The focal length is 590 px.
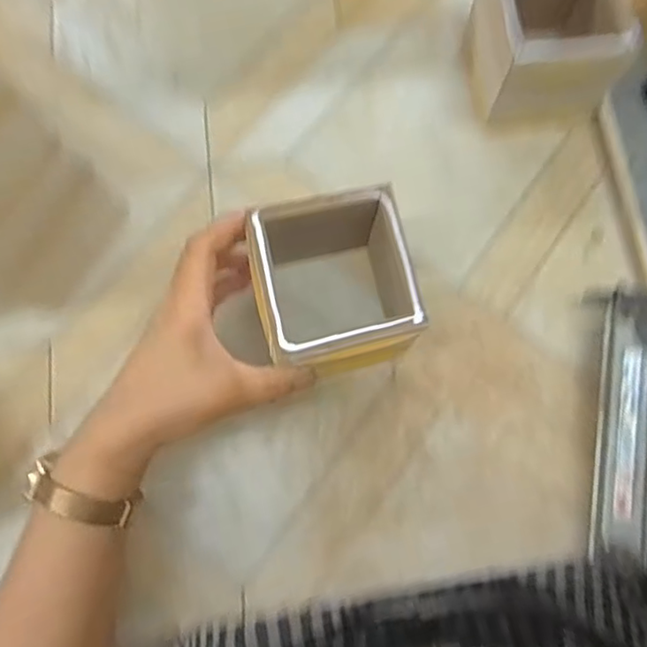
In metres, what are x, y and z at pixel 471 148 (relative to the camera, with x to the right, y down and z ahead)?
(0.114, -0.133, 0.430)

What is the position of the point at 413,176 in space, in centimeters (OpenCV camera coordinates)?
(6.9, -11.1, 43.1)

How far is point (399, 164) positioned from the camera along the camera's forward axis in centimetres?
43.3

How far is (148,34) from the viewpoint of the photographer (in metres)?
0.472

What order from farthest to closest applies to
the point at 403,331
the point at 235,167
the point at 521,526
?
1. the point at 235,167
2. the point at 521,526
3. the point at 403,331

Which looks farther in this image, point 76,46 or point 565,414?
point 76,46

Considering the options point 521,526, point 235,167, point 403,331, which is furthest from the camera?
point 235,167

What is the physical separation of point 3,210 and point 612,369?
0.368 meters

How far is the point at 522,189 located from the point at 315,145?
16.1 cm

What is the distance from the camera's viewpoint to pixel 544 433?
396mm

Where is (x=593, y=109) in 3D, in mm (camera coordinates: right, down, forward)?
(212, -167, 430)

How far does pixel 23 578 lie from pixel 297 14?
42.0cm

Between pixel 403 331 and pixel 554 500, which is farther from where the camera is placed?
pixel 554 500

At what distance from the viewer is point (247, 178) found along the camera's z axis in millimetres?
441

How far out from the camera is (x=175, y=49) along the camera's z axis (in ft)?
1.529

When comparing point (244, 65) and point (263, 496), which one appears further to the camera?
point (244, 65)

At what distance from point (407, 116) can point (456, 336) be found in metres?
0.175

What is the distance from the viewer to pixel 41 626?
0.301 m

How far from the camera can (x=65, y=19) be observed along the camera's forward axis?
476 millimetres

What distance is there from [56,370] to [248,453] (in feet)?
0.460

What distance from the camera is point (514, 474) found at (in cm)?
39.3

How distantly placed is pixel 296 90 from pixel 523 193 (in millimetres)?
193

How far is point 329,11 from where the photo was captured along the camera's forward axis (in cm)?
46.4
